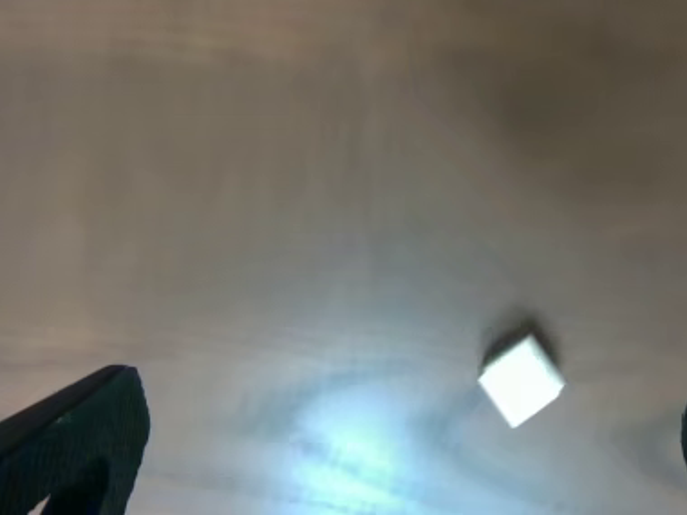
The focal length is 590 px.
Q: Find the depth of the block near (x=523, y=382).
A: 29.9 cm
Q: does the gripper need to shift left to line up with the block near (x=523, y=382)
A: no
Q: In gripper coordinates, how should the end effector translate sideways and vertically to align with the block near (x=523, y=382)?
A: right 5.8 cm / down 14.7 cm
